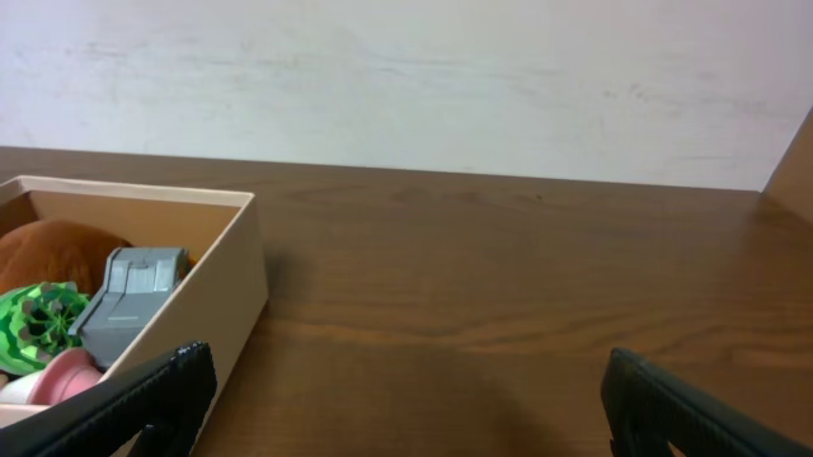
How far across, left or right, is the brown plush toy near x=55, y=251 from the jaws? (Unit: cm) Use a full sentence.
The lateral shift required before the jaws line up with the brown plush toy near x=55, y=251 is 23.1 centimetres left.
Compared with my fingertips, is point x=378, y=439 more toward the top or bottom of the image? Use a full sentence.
Point x=378, y=439 is closer to the bottom edge than the fingertips.
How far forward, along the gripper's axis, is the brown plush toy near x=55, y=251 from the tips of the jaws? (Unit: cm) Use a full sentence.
Looking down the gripper's axis, the fingertips are behind the brown plush toy near x=55, y=251 by 16.5 centimetres.
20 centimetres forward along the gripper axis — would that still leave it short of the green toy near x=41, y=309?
No.
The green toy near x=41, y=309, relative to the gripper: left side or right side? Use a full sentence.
The green toy near x=41, y=309 lies to the gripper's left.
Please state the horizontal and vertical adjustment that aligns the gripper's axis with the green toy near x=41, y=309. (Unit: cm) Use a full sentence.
The alignment correction needed for the green toy near x=41, y=309 in the gripper's frame is 20.7 centimetres left and 6.9 centimetres down.
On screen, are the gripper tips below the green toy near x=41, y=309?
Yes.
